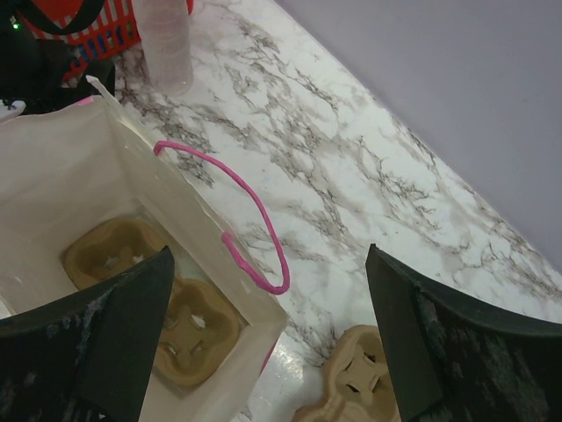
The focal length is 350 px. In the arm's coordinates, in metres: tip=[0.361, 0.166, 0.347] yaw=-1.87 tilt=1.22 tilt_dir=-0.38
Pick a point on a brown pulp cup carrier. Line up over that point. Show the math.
Brown pulp cup carrier: at (357, 386)
Going straight down, the gripper lands at: (231, 309)
Gap right in the image ≈ 0.163 m
Gap up in the image ≈ -0.094 m
Image right, in the arm's axes = (cos(yaw), sin(yaw)) = (cos(-1.87), sin(-1.87)) = (-0.295, -0.956)
Image up, in the arm's axes = (-sin(yaw), cos(yaw)) = (0.956, -0.295)
Move = gap right * image right + gap up * image up = 0.163 * (-0.295, -0.956) + (-0.094) * (0.956, -0.295) = (-0.138, -0.128) m
New position = tip + move = (0.361, 0.166) + (-0.138, -0.128) = (0.223, 0.038) m
Distance to move = sqrt((-0.138)^2 + (-0.128)^2) = 0.188 m
Lined up before the move (within 0.02 m)? 0.188 >= 0.02, so no
